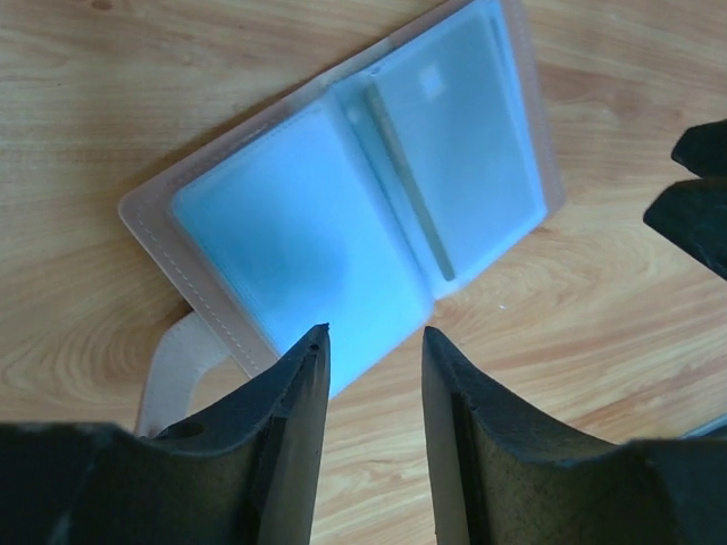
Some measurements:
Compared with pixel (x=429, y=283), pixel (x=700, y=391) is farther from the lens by 208 mm.
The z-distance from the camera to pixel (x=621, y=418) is 348 mm.
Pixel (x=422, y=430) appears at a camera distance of 242 mm.
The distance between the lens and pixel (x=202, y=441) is 67 mm.
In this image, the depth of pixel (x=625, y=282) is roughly 290 mm.
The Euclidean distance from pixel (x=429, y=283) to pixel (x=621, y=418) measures 242 mm.
